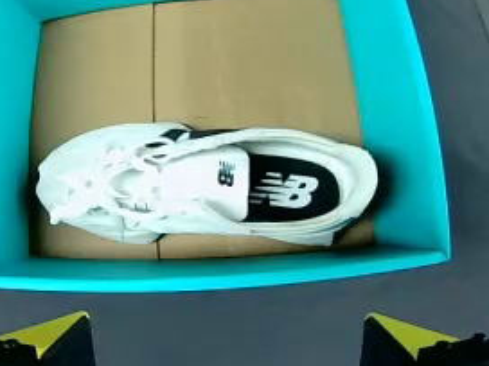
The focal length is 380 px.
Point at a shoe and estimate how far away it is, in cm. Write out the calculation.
Location: (123, 182)
Edge pixels: (206, 233), (207, 132)
Size in the image = √((207 − 206)² + (233 − 132)²) = 101 px
Physical size ≈ 7.3 cm
Depth = focal length × physical size ÷ size in the image = 380 × 7.3 ÷ 101 = 27.5 cm
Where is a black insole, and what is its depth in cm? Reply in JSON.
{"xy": [292, 189], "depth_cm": 31.3}
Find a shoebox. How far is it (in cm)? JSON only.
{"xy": [263, 15], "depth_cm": 38.3}
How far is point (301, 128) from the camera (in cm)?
36.8
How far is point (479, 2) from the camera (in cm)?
39.1
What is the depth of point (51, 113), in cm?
37.7
